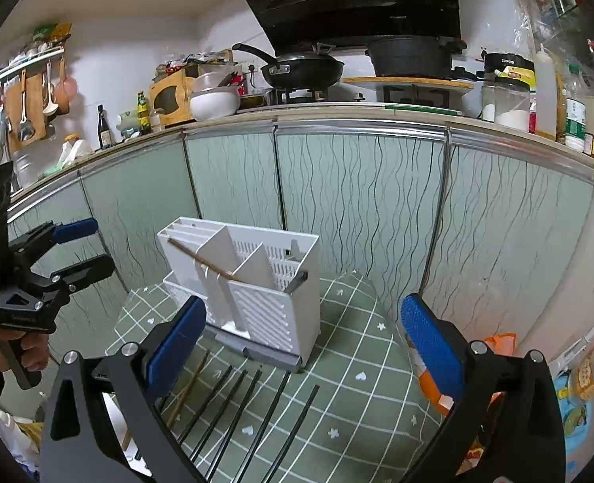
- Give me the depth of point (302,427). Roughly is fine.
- Around 10 inches.
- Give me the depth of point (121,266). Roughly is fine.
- Around 28 inches.
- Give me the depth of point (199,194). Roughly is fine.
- Around 37 inches.
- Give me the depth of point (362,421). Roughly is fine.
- Around 10 inches.
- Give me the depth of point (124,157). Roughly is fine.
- Around 25 inches.
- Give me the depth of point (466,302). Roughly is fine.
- Around 21 inches.
